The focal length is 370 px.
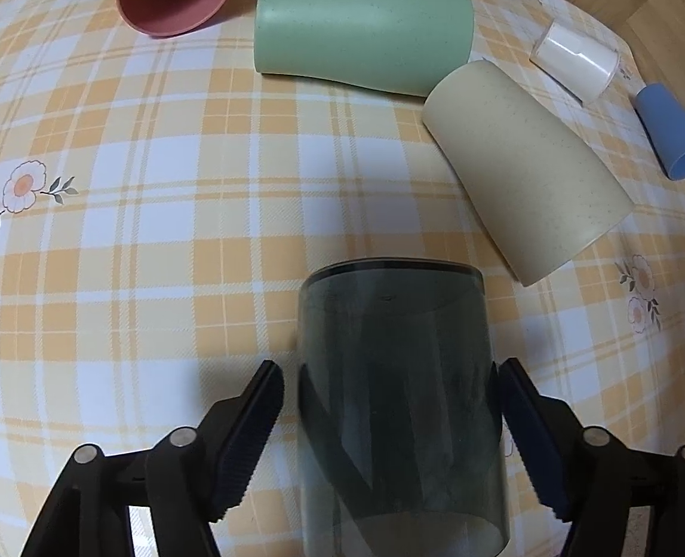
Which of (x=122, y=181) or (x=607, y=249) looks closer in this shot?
(x=122, y=181)

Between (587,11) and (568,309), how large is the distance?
0.534 metres

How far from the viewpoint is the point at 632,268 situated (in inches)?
8.52

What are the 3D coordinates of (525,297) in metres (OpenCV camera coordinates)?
(0.098, 0.011, 0.182)

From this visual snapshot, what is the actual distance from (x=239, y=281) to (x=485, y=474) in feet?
0.381

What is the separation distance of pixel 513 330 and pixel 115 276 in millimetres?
192

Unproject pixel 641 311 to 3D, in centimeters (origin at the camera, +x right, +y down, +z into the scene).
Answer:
(22.0, 2.7, 20.7)

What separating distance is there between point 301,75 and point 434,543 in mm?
209

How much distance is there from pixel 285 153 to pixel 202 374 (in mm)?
108

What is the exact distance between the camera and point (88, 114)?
15.2 cm

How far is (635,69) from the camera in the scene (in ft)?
1.200

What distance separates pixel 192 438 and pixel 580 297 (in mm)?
217

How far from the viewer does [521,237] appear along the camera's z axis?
0.478 feet

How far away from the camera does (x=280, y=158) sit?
170 millimetres

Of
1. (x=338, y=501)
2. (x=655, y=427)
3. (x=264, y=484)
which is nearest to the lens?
(x=338, y=501)

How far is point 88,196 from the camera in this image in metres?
0.142

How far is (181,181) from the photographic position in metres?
0.155

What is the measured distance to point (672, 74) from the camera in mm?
315

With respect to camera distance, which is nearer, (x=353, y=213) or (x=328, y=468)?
(x=328, y=468)

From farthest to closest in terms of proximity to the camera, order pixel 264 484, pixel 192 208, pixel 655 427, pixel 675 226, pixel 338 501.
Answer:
pixel 675 226 → pixel 655 427 → pixel 192 208 → pixel 264 484 → pixel 338 501

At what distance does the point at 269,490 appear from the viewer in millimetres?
128

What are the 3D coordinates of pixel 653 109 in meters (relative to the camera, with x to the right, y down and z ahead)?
(0.349, -0.195, 0.274)

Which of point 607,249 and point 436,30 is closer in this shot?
point 436,30
